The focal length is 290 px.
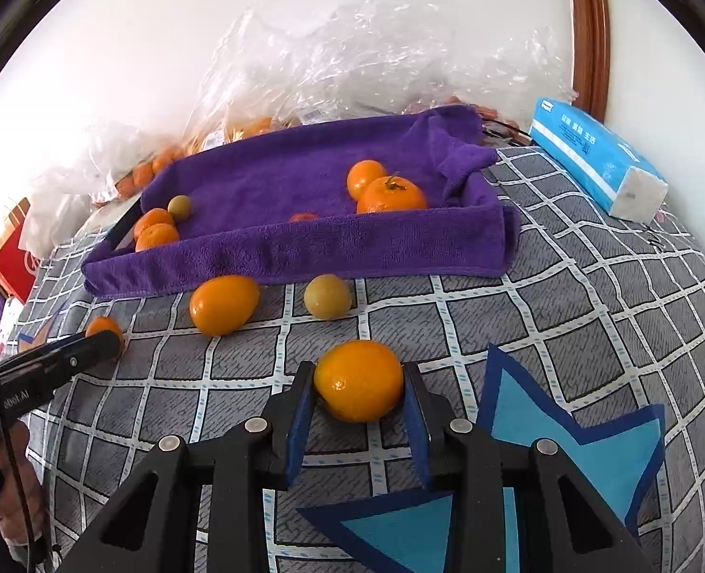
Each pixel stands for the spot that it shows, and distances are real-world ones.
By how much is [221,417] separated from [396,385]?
8.4 cm

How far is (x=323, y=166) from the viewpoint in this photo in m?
0.273

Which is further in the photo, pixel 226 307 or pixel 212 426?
pixel 226 307

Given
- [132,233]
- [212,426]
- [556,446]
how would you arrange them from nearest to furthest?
[556,446], [212,426], [132,233]

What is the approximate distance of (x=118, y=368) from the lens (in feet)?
0.467

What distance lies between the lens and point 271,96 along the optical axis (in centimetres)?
34.7

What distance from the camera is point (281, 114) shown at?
320 millimetres

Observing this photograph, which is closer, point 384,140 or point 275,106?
point 384,140

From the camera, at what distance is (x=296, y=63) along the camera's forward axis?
32.0cm

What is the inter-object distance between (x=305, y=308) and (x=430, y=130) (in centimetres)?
21.5

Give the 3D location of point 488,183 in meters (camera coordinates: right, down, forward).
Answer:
(0.085, -0.066, 0.162)

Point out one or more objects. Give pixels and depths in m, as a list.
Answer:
- yellow-green fruit (327,297): 0.141 m
- orange (359,380): 0.098 m

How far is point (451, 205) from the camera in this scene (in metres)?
0.188

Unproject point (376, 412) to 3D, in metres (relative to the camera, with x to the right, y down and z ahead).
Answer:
(0.009, 0.046, 0.099)

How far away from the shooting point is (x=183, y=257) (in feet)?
0.532

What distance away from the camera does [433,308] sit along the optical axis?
0.480 feet

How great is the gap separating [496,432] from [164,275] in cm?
21.2

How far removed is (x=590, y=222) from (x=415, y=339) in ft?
0.557
